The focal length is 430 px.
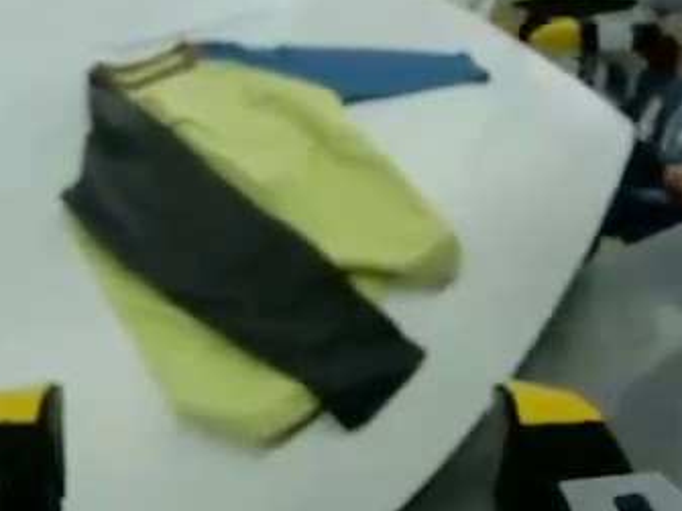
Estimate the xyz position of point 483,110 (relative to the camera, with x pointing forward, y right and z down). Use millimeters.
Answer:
(554, 202, -192)

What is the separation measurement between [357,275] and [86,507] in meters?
0.254

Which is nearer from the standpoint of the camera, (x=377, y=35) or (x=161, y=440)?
(x=161, y=440)

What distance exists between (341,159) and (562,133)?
1.278 ft

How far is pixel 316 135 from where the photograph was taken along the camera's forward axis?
1.382 feet

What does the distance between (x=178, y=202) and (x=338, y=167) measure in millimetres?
154

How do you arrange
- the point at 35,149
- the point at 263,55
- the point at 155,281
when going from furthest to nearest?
the point at 263,55 → the point at 35,149 → the point at 155,281

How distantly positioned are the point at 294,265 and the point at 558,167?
39.7 centimetres

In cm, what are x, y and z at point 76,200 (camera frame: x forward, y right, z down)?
(29.5, -20.8, -4.0)

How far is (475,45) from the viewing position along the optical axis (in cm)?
70.0

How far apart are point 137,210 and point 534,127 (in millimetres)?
529

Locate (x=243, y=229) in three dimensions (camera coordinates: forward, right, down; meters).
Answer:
(0.332, -0.076, -0.020)

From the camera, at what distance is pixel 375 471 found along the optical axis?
256 millimetres

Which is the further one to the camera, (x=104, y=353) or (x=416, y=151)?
(x=416, y=151)

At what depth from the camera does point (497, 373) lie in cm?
32.0

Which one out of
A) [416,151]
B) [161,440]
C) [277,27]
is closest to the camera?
[161,440]

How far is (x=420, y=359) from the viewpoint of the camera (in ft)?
1.019

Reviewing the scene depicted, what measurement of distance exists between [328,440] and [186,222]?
19.3cm

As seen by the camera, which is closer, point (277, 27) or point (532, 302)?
point (532, 302)

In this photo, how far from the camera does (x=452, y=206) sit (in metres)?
0.420

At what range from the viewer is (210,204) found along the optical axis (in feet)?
1.110

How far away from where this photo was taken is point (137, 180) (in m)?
0.331

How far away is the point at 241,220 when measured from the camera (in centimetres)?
33.6
